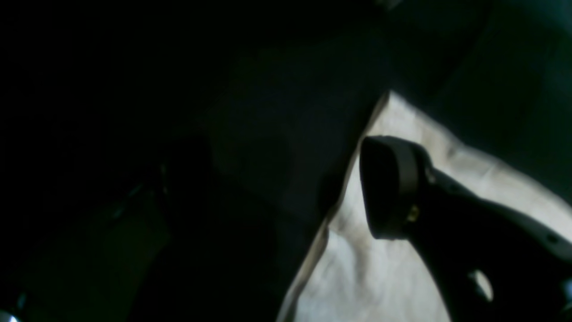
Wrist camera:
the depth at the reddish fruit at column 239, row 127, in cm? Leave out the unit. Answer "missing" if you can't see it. missing
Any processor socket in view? No
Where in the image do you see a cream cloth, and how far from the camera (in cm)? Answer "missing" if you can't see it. column 358, row 277, 17.8 cm
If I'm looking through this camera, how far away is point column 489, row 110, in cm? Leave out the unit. 20.0
